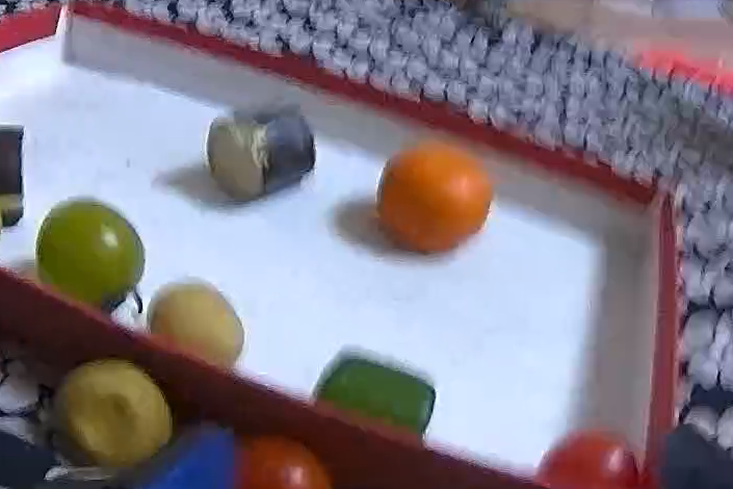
**To give the big orange @ (x=435, y=192) more sideways clearance from the red tomato @ (x=591, y=460), which way should the big orange @ (x=435, y=192) be slid in the image, left or right?**
left

**With x counting up from the image's left edge, would assigning the big orange @ (x=435, y=192)'s x to the yellowish fruit @ (x=111, y=409) by mistake give an x that is too large or too small?**
too large

**If the yellowish fruit @ (x=111, y=409) is ranked as more distant from the camera than the big orange @ (x=435, y=192), is that ranking correct or wrong?**
wrong

**Moving straight from the camera at a steady speed, which of the red tomato @ (x=591, y=460) or the big orange @ (x=435, y=192) would be reached later?**
the big orange

**If a vertical line is drawn on the image halfway between the red tomato @ (x=591, y=460) and the yellowish fruit @ (x=111, y=409), is the yellowish fruit @ (x=111, y=409) to its right or left?**
left

**If you index the photo as a matrix with rows counted from the top, does the red tomato @ (x=591, y=460) sit in an earlier row than the big orange @ (x=435, y=192)?**
no

